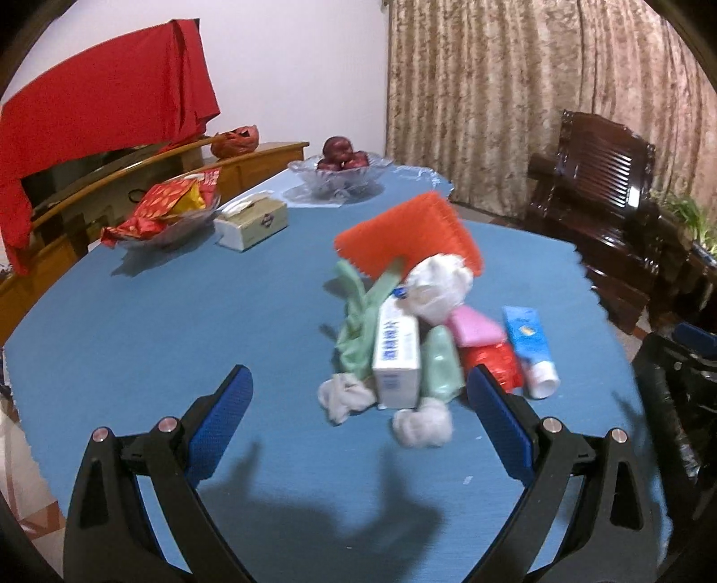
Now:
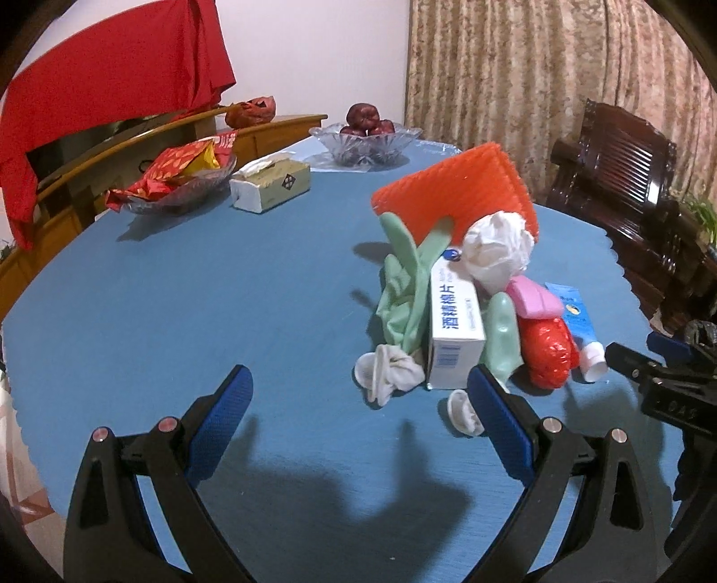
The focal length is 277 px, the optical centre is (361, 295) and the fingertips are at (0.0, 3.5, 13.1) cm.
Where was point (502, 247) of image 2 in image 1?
[435, 288]
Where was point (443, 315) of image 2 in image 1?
[384, 349]
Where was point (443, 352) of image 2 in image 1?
[385, 379]
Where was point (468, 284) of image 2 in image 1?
[410, 320]
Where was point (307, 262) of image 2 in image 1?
[282, 299]
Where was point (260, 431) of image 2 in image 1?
[238, 447]
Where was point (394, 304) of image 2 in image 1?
[351, 337]
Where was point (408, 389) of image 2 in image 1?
[362, 409]
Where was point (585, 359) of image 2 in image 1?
[532, 378]
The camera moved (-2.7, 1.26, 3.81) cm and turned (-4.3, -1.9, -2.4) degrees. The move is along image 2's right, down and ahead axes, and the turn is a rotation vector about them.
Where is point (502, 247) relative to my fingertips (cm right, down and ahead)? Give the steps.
Match in image 1: (435, 288)
Lens distortion: too large to triangulate
Depth by eye: about 15.5 cm
Right of the camera: about 8.8 cm
Down from the camera: about -3.0 cm
Offset = (right, down, depth) - fingertips = (8.8, -3.0, 15.5) - (0.0, 3.5, 13.1) = (8.8, -6.5, 2.4) cm
Is that point where the fingertips would close? no
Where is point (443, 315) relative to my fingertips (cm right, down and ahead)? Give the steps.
Match in image 1: (384, 349)
Lens distortion: small
With the camera's turn undone = (384, 349) rotated by (4.3, 1.9, 2.4) degrees = (391, 329)
Parallax in x = 391 - 443 = -52 px
Pixels from centre = 391 - 361 = 30 px
Depth = (focal length * move right - pixels from centre * move ahead) / parallax = (277 * (-2.7) - 30 * 3.81) / (-52) = (-747.9 - 114.3) / (-52) = -862.2 / (-52) = 16.6 cm
Right of the camera: about 5.1 cm
Down from the camera: about 1.3 cm
Offset = (right, down, depth) - fingertips = (5.1, 1.3, 16.6) - (0.0, 3.5, 13.1) = (5.1, -2.2, 3.5) cm
Is that point where the fingertips would close? no
